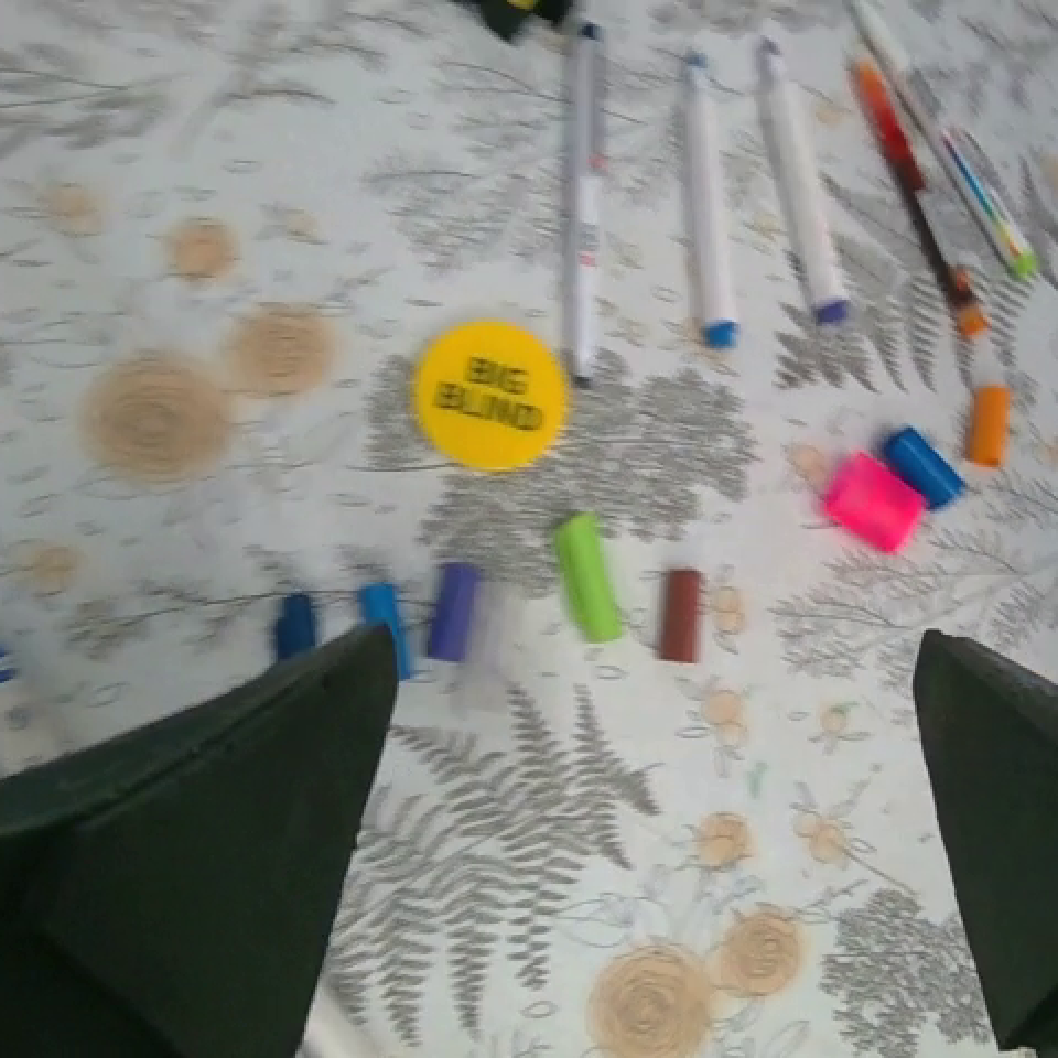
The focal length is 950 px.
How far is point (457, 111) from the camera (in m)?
0.322
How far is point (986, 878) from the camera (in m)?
0.118
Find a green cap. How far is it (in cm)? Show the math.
Pixel: (576, 538)
Edges: (571, 518), (601, 640)
Apparent size = sqrt((601 - 571)^2 + (640 - 518)^2) = 126 px
Actual size: about 4.0 cm
Depth = focal length * actual size / apparent size = 950 * 4.0 / 126 = 30.2 cm
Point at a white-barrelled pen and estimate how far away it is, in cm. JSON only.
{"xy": [589, 49], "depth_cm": 33.1}
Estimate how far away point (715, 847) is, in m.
0.315
